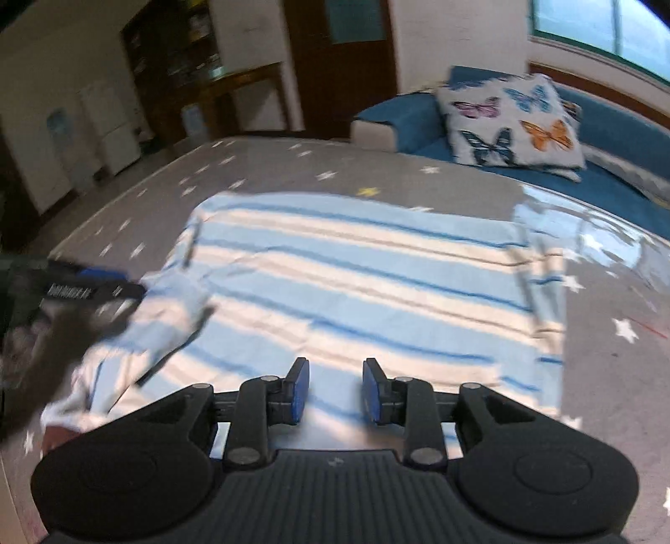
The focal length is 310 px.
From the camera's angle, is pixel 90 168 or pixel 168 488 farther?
pixel 90 168

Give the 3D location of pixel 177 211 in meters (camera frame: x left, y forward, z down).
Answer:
(0.248, 0.438, -0.125)

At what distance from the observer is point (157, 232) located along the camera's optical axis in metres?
0.40

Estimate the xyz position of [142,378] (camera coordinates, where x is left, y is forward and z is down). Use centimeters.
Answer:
(16.7, 22.6, 7.7)

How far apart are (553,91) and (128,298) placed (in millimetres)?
1639

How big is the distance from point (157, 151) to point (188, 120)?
59.0 cm

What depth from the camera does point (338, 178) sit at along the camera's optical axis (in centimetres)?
42.4

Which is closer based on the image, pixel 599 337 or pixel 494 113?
pixel 599 337

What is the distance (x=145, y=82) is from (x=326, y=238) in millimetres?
4604

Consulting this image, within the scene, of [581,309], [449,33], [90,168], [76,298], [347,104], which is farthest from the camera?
[90,168]

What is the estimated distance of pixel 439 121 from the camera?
1.26 m

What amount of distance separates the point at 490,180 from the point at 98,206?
3.53 metres

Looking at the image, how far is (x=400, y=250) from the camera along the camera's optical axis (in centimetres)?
29.9

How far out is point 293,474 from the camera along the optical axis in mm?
51

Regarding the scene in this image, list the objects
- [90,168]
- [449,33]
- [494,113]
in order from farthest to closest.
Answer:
[90,168] → [449,33] → [494,113]

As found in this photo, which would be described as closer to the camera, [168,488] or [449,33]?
[168,488]

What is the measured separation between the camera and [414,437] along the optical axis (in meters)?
0.06

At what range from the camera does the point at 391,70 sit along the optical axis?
1565 mm

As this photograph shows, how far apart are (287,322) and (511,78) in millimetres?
1548

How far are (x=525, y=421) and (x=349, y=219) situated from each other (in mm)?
303

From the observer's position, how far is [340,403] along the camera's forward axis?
19.7 centimetres

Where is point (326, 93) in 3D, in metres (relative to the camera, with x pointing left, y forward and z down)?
(0.062, 2.072, -1.525)

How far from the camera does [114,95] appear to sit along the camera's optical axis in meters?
2.64
